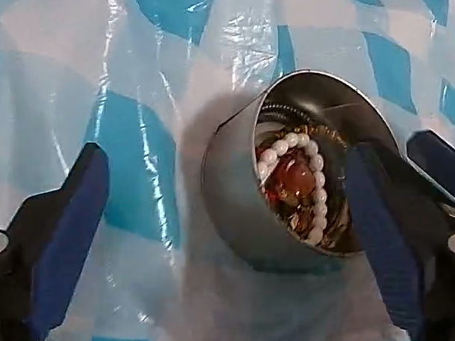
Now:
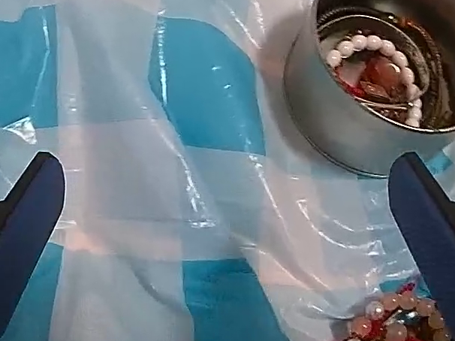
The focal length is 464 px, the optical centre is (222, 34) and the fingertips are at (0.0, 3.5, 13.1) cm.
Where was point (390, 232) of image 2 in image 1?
[274, 326]
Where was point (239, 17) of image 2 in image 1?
[173, 94]
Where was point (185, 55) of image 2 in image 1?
[119, 134]
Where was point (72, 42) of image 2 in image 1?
[9, 94]
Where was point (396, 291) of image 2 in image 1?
out of view
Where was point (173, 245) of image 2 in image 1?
[85, 320]
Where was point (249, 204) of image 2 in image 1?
[158, 288]
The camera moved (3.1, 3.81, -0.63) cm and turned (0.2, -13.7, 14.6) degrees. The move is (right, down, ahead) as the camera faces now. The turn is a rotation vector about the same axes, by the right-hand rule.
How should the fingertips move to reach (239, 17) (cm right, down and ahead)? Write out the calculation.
Same point in image 1: (173, 94)
Lens distortion: small
With the camera's turn undone = (173, 94) rotated by (-0.2, 13.7, -14.6) degrees = (300, 92)
Disparity in y = 92 - 17 = 75 px
Pixels from centre = 92 - 34 = 58 px
Depth = (focal length * move down - pixels from centre * move ahead) / disparity = (464 * 3.81 - 58 * (-0.63)) / 75 = (1767.84 - (-36.54)) / 75 = 1804.38 / 75 = 24.1 cm
Right of the camera = (x - centre x) * depth / focal length = (239 - 222) * 24.1 / 464 = 0.9 cm
Down from the camera = (y - centre y) * depth / focal length = (17 - 34) * 24.1 / 464 = -0.9 cm
Offset = (right, down, depth) - fingertips = (0.9, -0.9, 24.1) - (0.0, 3.5, 13.1) = (0.9, -4.4, 11.0) cm
Is that point where the fingertips would close? no
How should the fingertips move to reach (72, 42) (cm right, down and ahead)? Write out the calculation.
Same point in image 1: (9, 94)
Lens distortion: too large to triangulate
Depth ≈ 19.2 cm
Right of the camera ≈ -6.5 cm
Down from the camera ≈ 0.4 cm
Offset = (right, down, depth) - fingertips = (-6.5, 0.4, 19.2) - (0.0, 3.5, 13.1) = (-6.5, -3.1, 6.1) cm
Is that point where the fingertips would close? no
